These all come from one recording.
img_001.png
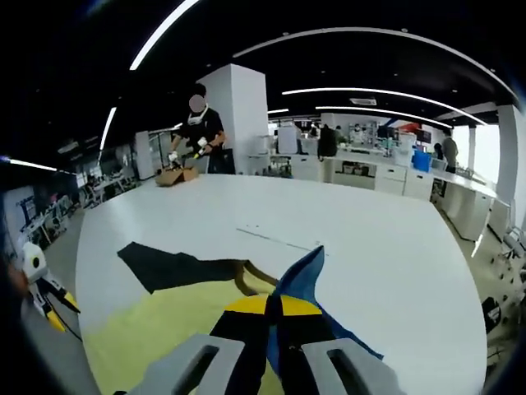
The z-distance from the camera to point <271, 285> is 1.0 feet.
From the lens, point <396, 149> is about 5.4 feet away.
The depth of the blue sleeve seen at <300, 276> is 0.4 feet.
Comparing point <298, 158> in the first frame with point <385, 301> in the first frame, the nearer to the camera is point <385, 301> in the first frame.
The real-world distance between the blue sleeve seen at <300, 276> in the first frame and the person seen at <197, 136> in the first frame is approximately 5.4 feet.
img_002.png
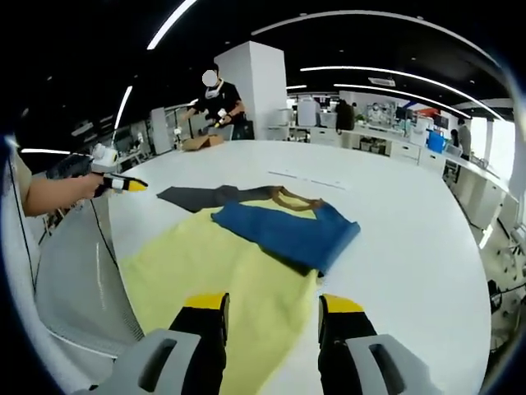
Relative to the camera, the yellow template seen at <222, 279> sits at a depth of 0.8 feet.
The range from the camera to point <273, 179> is 1.9 feet.
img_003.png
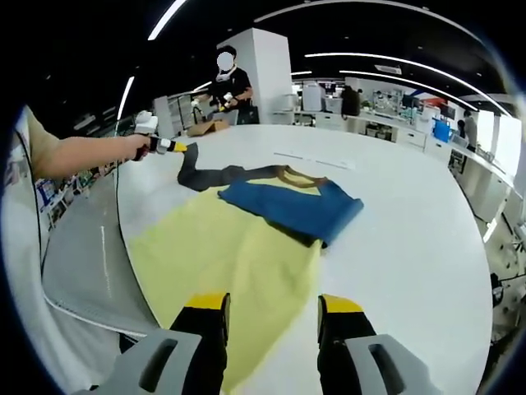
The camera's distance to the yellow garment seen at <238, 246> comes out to 0.9 feet.
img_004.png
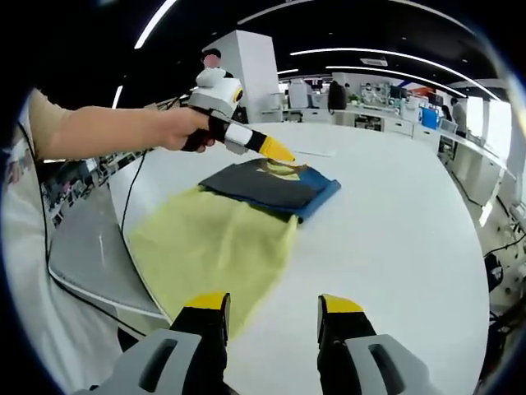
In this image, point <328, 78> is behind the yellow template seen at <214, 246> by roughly 14.4 feet.
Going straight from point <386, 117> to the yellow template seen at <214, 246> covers 7.7 feet.
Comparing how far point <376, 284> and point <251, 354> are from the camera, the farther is point <376, 284>.
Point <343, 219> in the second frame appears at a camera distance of 1.1 feet.
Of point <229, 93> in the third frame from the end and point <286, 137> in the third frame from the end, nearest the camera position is point <229, 93> in the third frame from the end.
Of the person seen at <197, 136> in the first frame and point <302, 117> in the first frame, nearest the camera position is the person seen at <197, 136> in the first frame.
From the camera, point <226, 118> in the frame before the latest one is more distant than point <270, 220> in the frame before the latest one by 4.1 feet.
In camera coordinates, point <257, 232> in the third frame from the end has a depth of 1.1 feet.
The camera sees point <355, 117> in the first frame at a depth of 15.9 feet.
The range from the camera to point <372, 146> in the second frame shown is 12.8 feet.
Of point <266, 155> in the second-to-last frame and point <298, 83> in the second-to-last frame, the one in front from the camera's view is point <266, 155> in the second-to-last frame.
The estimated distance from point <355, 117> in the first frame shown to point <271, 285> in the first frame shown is 21.0 feet.
